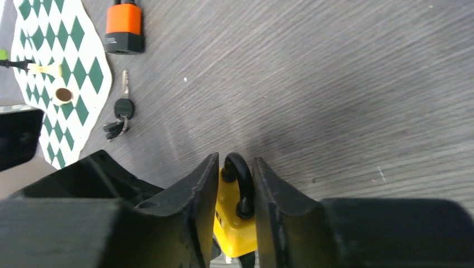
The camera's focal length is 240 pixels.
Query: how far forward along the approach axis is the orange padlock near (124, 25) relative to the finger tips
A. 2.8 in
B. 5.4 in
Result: B
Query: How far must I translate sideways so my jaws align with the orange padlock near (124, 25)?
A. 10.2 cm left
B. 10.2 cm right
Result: A
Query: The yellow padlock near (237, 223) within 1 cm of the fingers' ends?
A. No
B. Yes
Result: A
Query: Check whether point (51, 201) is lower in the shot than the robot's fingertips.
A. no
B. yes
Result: B
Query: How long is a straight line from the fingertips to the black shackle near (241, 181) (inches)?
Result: 0.8 in
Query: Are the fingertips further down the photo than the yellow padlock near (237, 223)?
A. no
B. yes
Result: A
